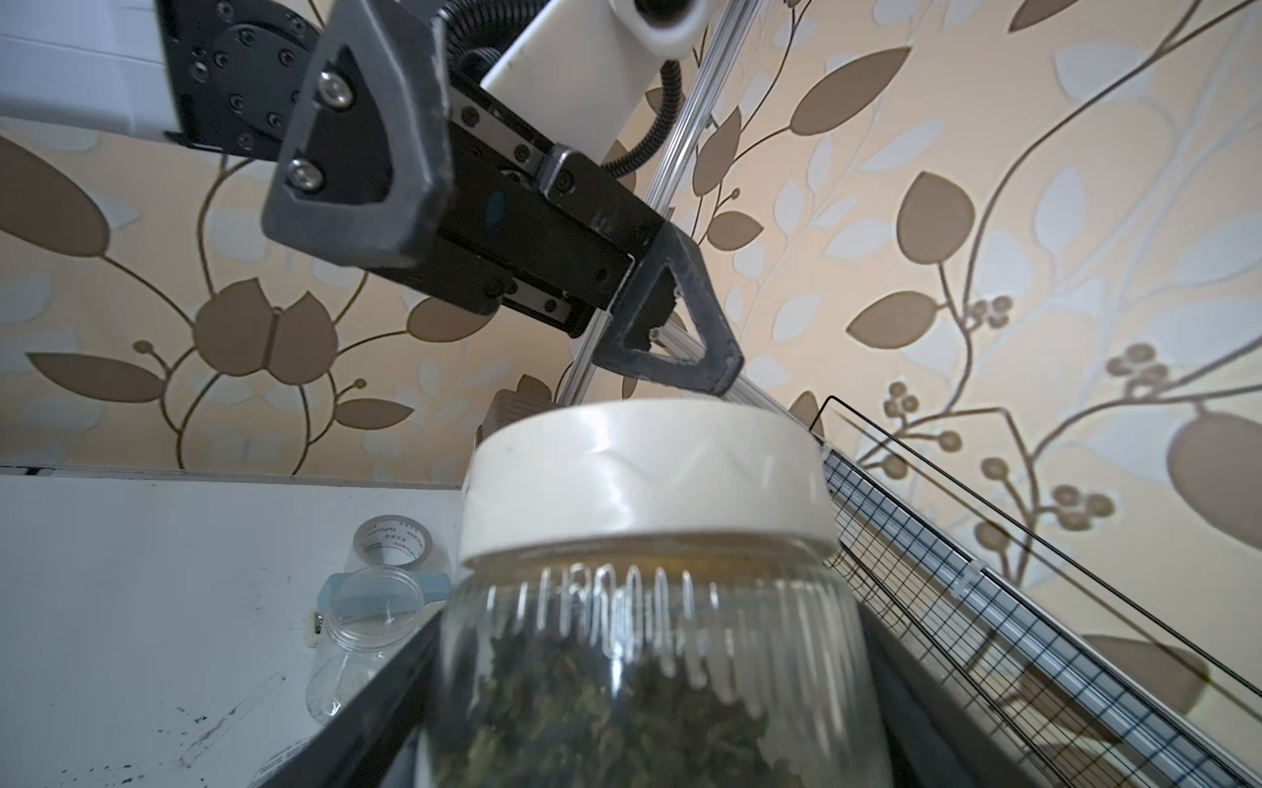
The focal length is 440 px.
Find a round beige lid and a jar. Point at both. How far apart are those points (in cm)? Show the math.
Round beige lid: at (637, 466), depth ≈ 7.0 cm
Jar: at (589, 630), depth ≈ 6.4 cm
Offset across the image ≈ 2.3 cm
Depth offset = 7.0 − 6.4 = 0.6 cm
Straight-line distance = √(offset across the image² + depth offset²) = √(2.3² + 0.6²) = 2.4 cm
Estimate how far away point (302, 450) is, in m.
0.725
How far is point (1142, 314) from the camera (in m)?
0.336
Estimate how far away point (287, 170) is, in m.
0.113
